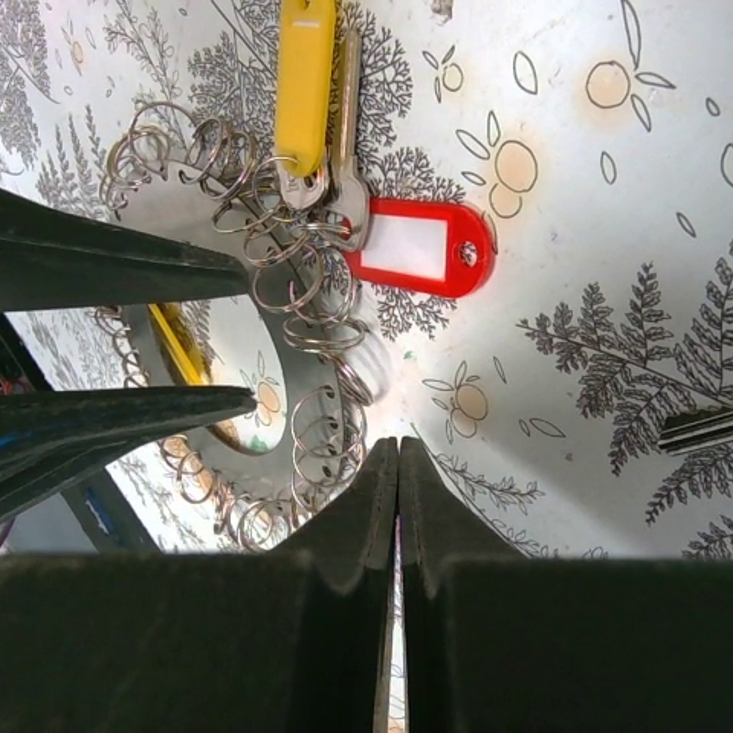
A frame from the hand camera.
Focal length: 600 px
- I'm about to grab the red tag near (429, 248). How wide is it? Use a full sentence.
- The estimated width of the red tag near (429, 248) is 2.2 cm.
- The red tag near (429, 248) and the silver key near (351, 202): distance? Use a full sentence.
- Measured in 3D, the distance from the red tag near (429, 248) to the silver key near (351, 202) is 2.7 cm.
